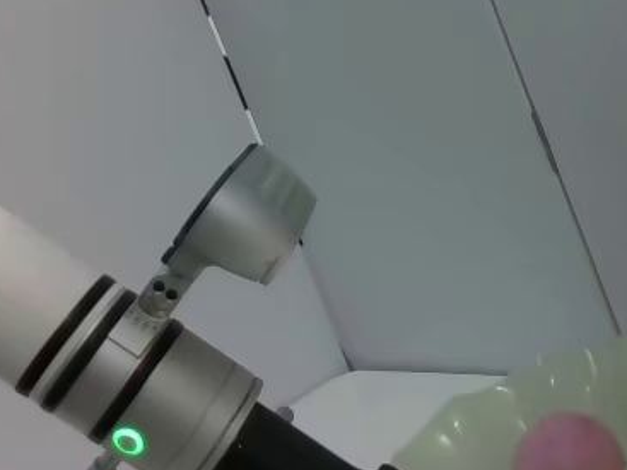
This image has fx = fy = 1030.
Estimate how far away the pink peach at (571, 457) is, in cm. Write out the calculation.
Physical span: about 6.3 cm
Opposite edges: (515, 457), (622, 457)
Span in pixels = 622 - 515 = 107 px
Depth = focal length * physical span / span in pixels = 1030 * 6.3 / 107 = 60.6 cm
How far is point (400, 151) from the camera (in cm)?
86.6
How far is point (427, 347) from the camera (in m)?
0.940
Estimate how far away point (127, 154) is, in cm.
95.8
